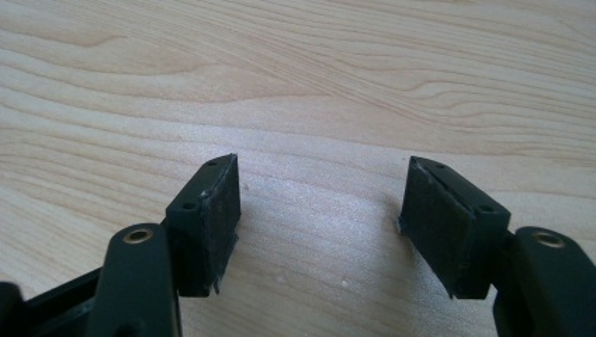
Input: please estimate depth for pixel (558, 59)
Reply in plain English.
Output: The camera is separated from pixel (558, 59) by 14.8 cm.
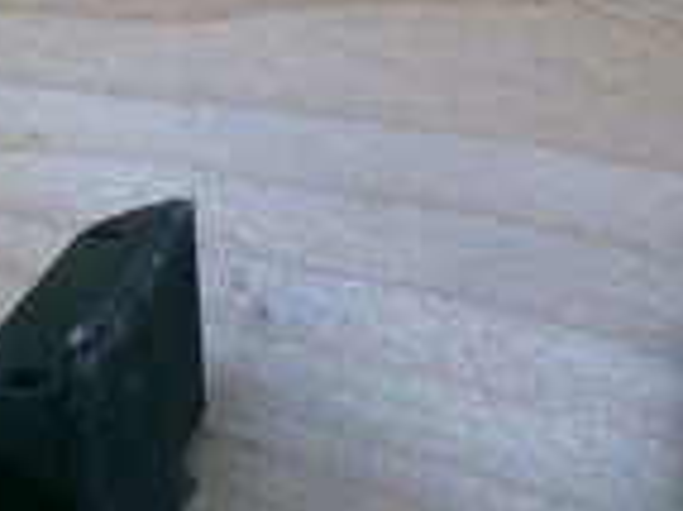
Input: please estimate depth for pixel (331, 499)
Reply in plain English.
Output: The camera is separated from pixel (331, 499) by 10.4 cm.
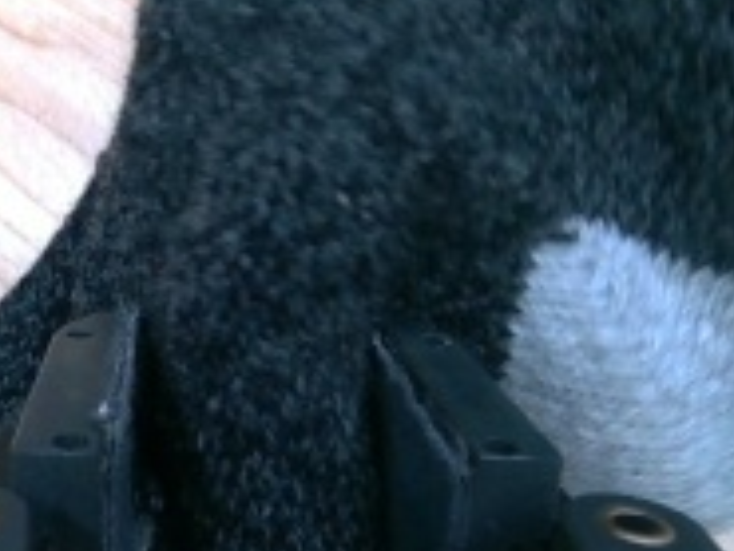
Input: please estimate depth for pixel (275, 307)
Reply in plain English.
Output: The camera is separated from pixel (275, 307) by 10.0 cm.
